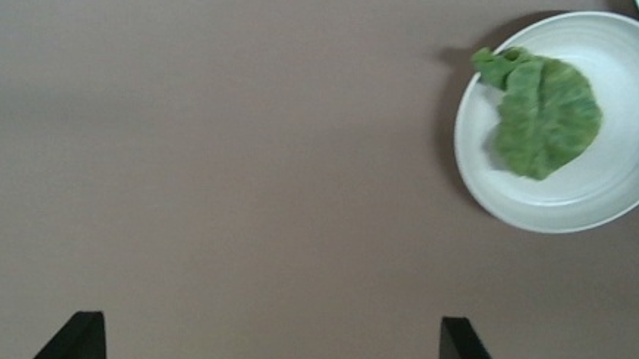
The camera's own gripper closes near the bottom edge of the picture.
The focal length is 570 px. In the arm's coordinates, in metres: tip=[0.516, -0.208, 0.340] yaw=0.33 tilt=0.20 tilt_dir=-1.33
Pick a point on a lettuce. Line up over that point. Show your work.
Lettuce: pixel (543, 116)
Where the gripper would land: (303, 86)
Gap right in the picture: about 0.206 m
Gap up in the picture: about -0.027 m
Picture right, in the arm's axes = (cos(yaw), sin(yaw)) = (cos(0.33), sin(0.33)) = (0.946, 0.324)
Picture up, in the arm's axes = (-sin(yaw), cos(yaw)) = (-0.324, 0.946)
Move = gap right * picture right + gap up * picture up = 0.206 * (0.946, 0.324) + (-0.027) * (-0.324, 0.946) = (0.204, 0.041) m
Goal = tip + move = (0.516, -0.208) + (0.204, 0.041) = (0.720, -0.167) m
Length of the move = sqrt(0.204^2 + 0.041^2) = 0.208 m
Lined up before moving (within 0.02 m)? 0.208 >= 0.02, so no
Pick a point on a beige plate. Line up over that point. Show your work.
Beige plate: pixel (635, 79)
Where the gripper would land: (303, 86)
Gap right in the picture: about 0.287 m
Gap up in the picture: about 0.001 m
Picture right, in the arm's axes = (cos(yaw), sin(yaw)) = (cos(0.33), sin(0.33)) = (0.946, 0.324)
Picture up, in the arm's axes = (-sin(yaw), cos(yaw)) = (-0.324, 0.946)
Move = gap right * picture right + gap up * picture up = 0.287 * (0.946, 0.324) + 0.001 * (-0.324, 0.946) = (0.271, 0.094) m
Goal = tip + move = (0.516, -0.208) + (0.271, 0.094) = (0.787, -0.114) m
Length of the move = sqrt(0.271^2 + 0.094^2) = 0.287 m
Lined up before moving (within 0.02 m)? 0.287 >= 0.02, so no
